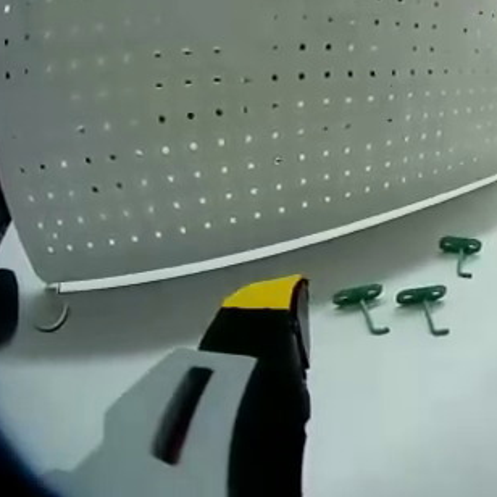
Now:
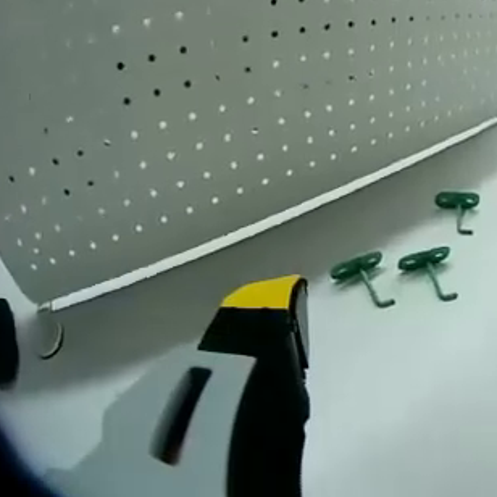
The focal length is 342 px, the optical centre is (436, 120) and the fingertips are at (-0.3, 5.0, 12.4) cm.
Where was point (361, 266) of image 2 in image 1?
[361, 296]
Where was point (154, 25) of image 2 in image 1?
[191, 54]
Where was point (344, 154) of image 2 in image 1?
[358, 193]
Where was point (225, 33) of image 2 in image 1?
[255, 70]
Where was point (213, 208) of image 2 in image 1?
[230, 227]
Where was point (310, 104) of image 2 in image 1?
[330, 144]
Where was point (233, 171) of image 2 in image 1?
[252, 197]
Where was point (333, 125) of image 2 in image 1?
[349, 165]
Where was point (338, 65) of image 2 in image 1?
[358, 110]
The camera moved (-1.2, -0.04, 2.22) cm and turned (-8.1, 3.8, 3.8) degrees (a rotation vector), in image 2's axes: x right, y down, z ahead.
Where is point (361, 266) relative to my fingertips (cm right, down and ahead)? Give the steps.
In image 1: (361, 296)
Lens distortion: too large to triangulate
Estimated depth ≈ 24.8 cm
Right of the camera ≈ -5.9 cm
Down from the camera ≈ 11.5 cm
From the fingertips = (right, down, depth) - fingertips = (-5.9, 11.5, 24.8) - (-0.3, 5.0, 12.4) = (-5.6, 6.5, 12.4) cm
Would the fingertips close on that exact spot? no
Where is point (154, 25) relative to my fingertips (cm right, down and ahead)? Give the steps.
In image 1: (191, 54)
Lens distortion: too large to triangulate
Estimated depth ≈ 17.0 cm
Right of the camera ≈ -19.6 cm
Down from the camera ≈ -6.6 cm
From the fingertips = (right, down, depth) - fingertips = (-19.6, -6.6, 17.0) - (-0.3, 5.0, 12.4) = (-19.3, -11.6, 4.6) cm
Would the fingertips close on that exact spot? no
